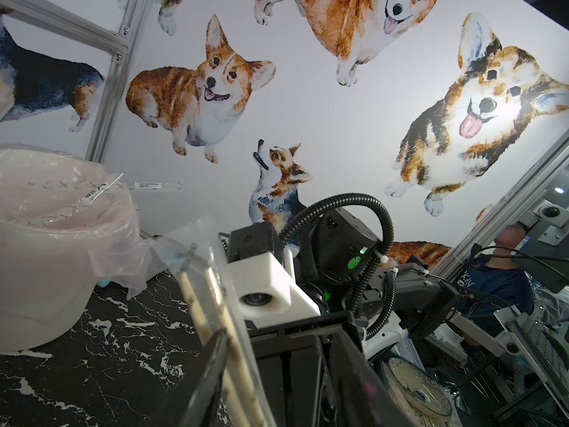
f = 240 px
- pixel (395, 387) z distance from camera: 64.6cm
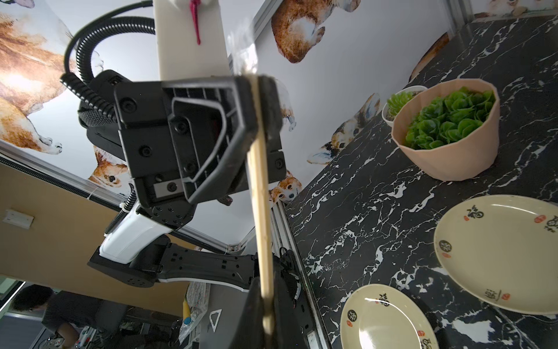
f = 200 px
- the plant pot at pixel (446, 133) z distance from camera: 29.5cm
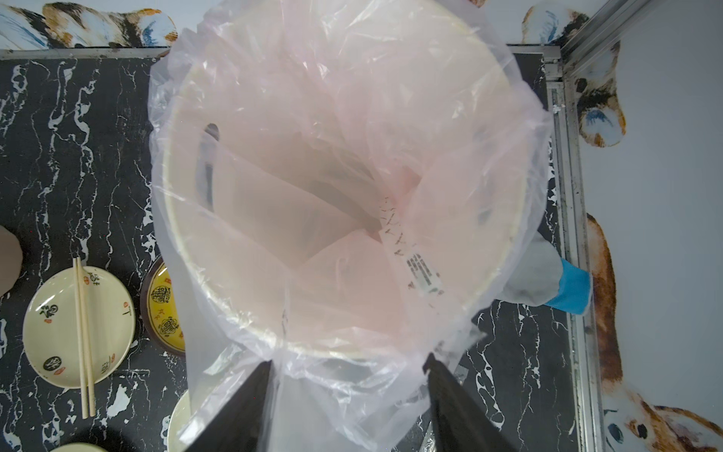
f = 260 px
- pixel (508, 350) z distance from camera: 36.9cm
